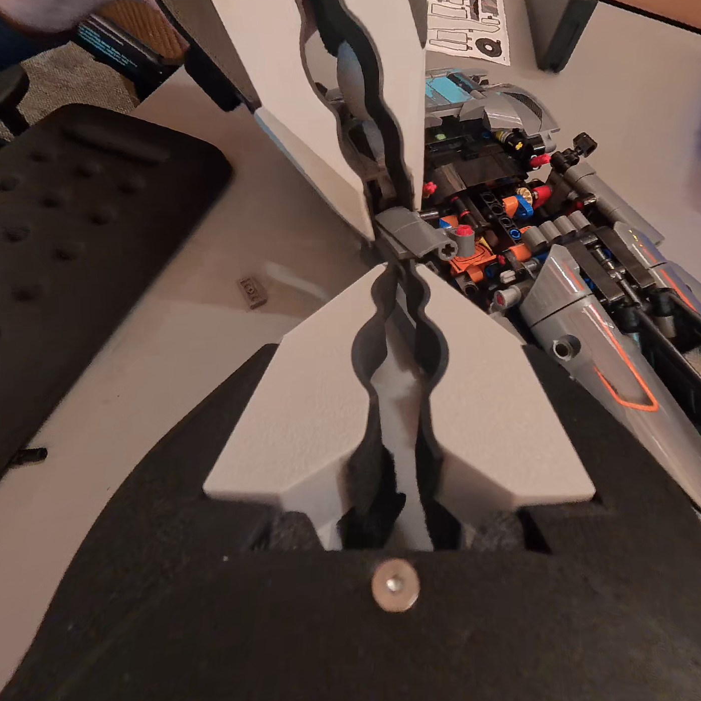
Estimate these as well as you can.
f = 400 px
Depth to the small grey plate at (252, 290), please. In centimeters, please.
20.4 centimeters.

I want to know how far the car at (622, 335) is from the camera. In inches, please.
5.0 inches.

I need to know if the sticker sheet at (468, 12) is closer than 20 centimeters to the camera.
No.

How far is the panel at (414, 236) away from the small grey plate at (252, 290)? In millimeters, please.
89 millimeters.

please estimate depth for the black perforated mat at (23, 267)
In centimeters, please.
18.5 centimeters.

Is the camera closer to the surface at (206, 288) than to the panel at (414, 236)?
No.

